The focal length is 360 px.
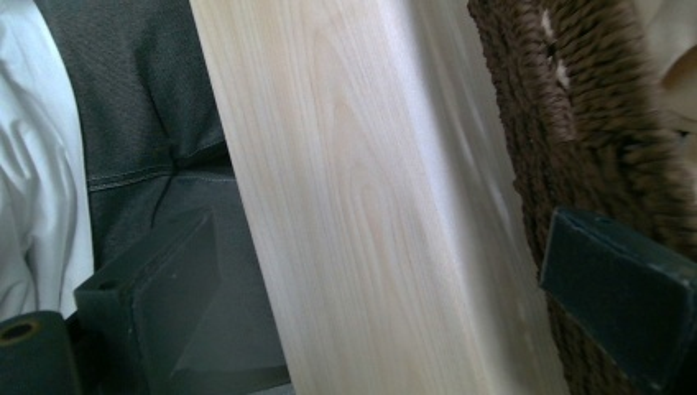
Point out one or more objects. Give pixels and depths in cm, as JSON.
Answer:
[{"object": "basket wall", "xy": [607, 124], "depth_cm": 10.0}]

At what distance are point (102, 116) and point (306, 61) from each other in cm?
19.7

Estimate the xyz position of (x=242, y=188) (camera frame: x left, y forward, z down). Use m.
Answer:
(0.062, 0.211, -0.006)

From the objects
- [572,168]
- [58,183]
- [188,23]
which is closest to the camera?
[572,168]

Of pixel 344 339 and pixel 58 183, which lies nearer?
pixel 344 339

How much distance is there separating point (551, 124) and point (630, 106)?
0.152ft

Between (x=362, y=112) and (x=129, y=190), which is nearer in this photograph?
(x=362, y=112)

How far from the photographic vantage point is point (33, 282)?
27.4cm

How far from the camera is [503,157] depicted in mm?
195

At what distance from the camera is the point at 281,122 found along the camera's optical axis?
20.9cm

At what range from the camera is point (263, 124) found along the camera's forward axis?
0.210m

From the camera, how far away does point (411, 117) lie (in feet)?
0.656

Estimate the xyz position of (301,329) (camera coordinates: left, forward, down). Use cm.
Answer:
(2.7, 20.8, 7.7)

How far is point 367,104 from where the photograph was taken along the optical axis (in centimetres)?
20.3

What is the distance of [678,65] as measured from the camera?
0.488 ft

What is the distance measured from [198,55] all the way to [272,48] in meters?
0.132

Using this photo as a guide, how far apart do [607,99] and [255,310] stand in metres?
0.275

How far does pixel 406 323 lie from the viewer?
0.660ft
